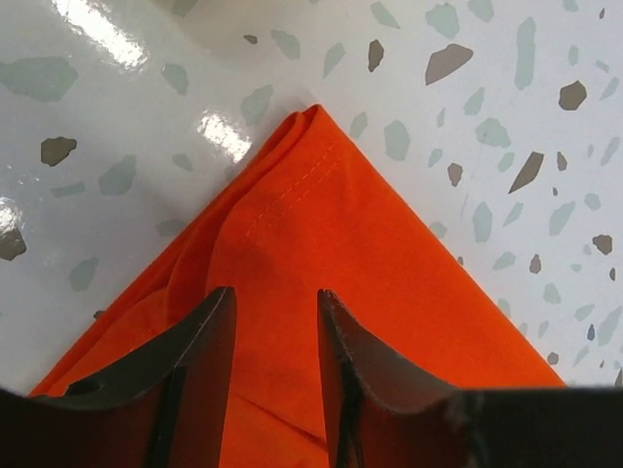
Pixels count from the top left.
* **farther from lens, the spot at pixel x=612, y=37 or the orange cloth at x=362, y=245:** The spot at pixel x=612, y=37
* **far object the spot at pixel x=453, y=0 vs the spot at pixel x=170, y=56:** The spot at pixel x=453, y=0
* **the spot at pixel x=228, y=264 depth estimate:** 17.5 cm
